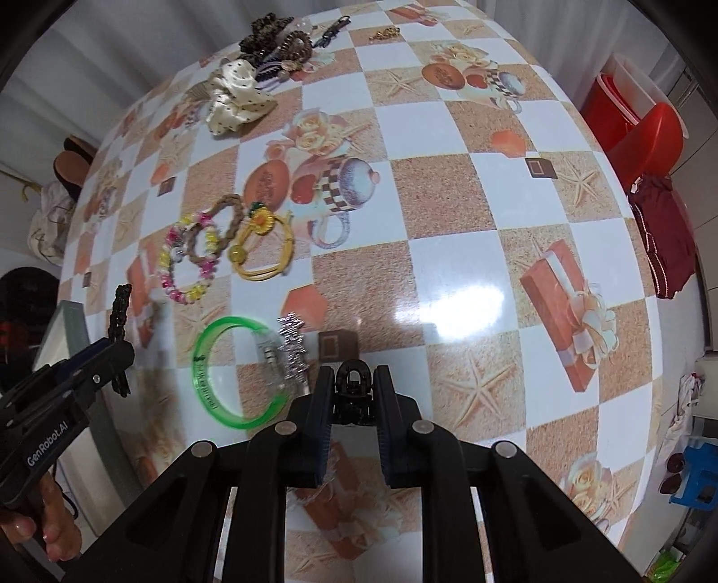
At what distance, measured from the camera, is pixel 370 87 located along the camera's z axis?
0.652ft

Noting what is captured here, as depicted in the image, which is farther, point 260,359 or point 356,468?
point 260,359

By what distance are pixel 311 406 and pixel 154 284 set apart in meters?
0.215

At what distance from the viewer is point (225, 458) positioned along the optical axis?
6.0cm

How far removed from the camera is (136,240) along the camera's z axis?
22.2 cm

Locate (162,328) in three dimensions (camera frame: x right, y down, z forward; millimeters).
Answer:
(-164, 20, 198)

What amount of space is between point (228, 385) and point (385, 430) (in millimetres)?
145

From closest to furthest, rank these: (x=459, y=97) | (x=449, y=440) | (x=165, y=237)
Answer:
(x=449, y=440), (x=459, y=97), (x=165, y=237)

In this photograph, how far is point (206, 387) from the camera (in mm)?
181

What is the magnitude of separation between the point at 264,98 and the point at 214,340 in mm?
220

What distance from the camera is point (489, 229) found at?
0.162 meters

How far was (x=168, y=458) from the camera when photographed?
18.0 cm

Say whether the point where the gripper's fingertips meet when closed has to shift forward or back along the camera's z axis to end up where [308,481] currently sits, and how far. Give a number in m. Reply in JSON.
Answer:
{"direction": "back", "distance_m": 0.069}

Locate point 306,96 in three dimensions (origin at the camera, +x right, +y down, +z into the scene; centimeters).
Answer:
(-4.5, -20.5, 21.0)

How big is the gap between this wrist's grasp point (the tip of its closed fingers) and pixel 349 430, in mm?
52

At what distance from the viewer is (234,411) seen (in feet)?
0.576

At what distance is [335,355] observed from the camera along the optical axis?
16.9 cm

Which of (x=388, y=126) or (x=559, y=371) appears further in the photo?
(x=388, y=126)

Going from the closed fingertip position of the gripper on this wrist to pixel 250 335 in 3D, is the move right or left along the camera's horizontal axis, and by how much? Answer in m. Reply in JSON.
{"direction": "left", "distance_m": 0.071}

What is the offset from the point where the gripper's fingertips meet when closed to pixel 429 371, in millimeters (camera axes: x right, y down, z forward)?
(46, 3, 28)

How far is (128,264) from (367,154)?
0.859 ft

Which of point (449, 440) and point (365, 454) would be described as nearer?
point (449, 440)

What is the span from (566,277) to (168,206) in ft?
1.140

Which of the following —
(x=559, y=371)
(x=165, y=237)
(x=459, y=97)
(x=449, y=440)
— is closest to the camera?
(x=449, y=440)

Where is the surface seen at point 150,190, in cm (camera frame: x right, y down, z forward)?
(-22.8, -13.1, 23.1)

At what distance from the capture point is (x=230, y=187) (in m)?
0.205

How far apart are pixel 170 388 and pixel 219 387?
0.057 metres
